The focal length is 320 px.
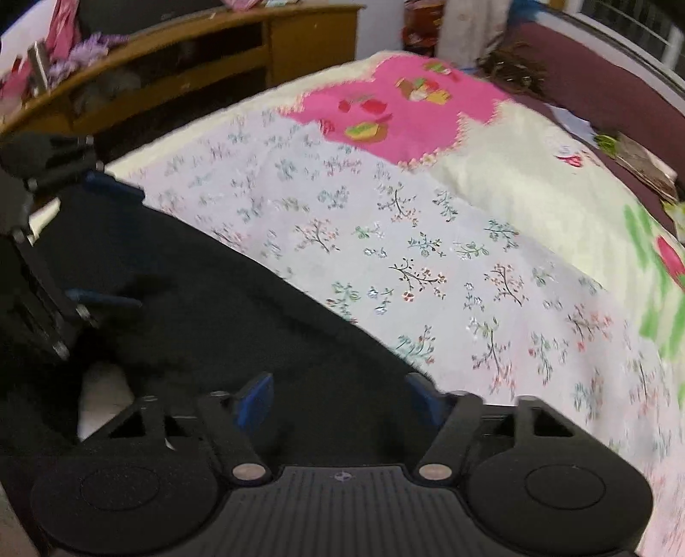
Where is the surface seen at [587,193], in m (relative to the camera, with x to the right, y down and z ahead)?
(0.397, -0.177, 0.388)

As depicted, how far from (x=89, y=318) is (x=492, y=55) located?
6.003ft

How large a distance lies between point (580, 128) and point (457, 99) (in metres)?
1.047

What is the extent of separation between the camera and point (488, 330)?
29.5cm

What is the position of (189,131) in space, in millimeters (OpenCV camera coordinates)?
(-291, -316, 479)

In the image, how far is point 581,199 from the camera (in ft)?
1.205

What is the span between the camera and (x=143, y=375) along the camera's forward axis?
0.787 feet

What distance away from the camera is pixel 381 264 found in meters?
0.329

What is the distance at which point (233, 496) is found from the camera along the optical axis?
0.048 meters

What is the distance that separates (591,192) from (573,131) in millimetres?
978

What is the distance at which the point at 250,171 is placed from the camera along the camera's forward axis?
0.412m

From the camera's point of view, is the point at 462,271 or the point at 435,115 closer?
the point at 462,271

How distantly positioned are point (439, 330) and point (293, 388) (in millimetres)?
146

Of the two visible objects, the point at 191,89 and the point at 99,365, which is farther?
the point at 191,89

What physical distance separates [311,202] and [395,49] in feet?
6.140

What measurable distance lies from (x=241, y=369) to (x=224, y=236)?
166 millimetres

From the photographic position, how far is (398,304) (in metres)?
0.306

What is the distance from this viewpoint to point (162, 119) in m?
0.737

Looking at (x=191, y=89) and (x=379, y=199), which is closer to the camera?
(x=379, y=199)

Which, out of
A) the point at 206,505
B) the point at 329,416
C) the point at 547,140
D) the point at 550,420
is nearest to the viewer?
the point at 206,505

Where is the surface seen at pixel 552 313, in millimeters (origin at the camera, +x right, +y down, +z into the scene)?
(236, 14, 306)

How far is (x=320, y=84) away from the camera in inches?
22.38

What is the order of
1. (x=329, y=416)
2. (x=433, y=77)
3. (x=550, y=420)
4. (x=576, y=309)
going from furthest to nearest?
(x=433, y=77)
(x=576, y=309)
(x=329, y=416)
(x=550, y=420)
